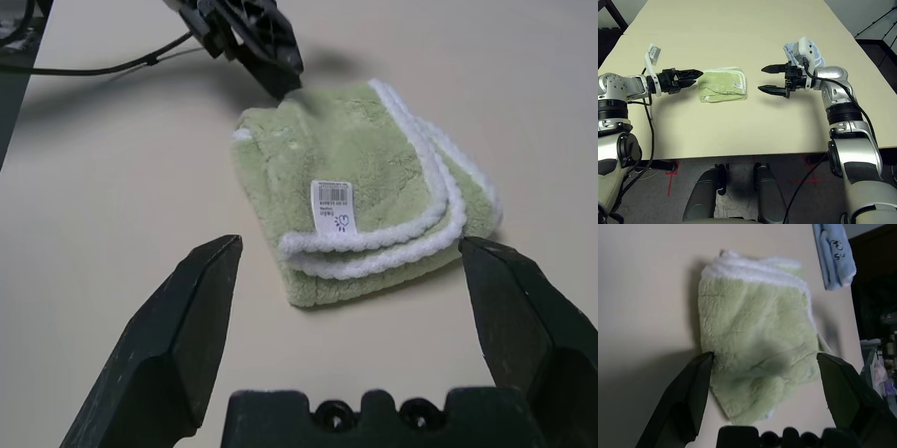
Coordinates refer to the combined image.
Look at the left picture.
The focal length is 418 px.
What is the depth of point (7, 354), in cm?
20.4
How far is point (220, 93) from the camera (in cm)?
36.1
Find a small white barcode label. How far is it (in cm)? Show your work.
Pixel: (333, 208)
Endpoints: (331, 180), (335, 232)
Size in the image = sqrt((335 - 331)**2 + (232 - 180)**2) = 52 px
Real size ~ 3.0 cm
Depth = focal length * real size / size in the image = 418 * 3.0 / 52 = 24.1 cm
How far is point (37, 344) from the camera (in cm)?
20.8
